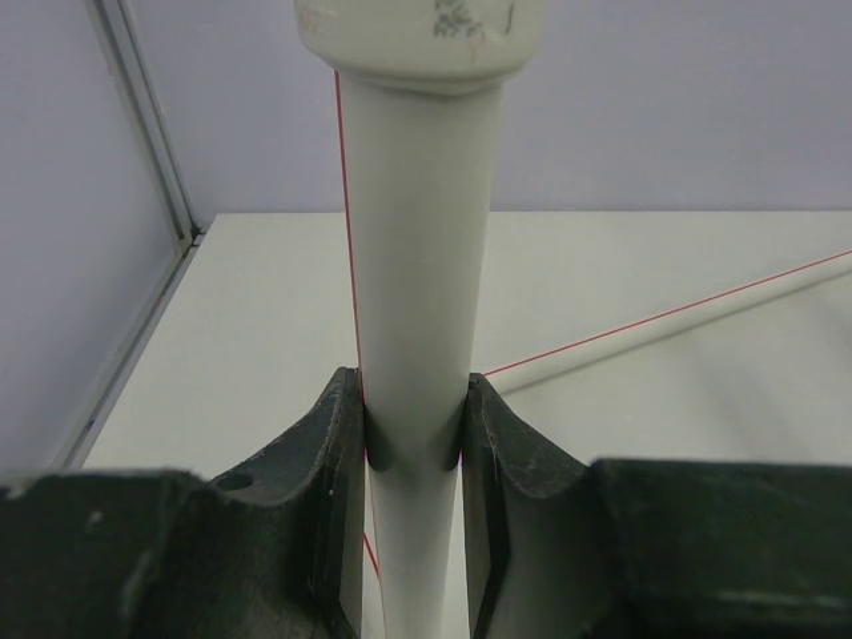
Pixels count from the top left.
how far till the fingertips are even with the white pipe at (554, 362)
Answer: About 199 millimeters.
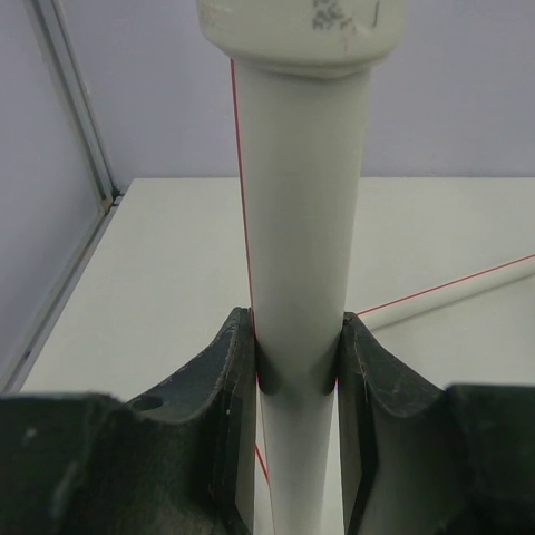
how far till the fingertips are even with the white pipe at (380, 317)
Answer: About 180 millimeters.
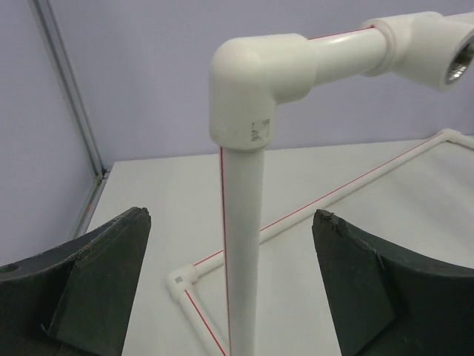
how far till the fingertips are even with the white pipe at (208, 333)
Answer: About 10 millimeters.
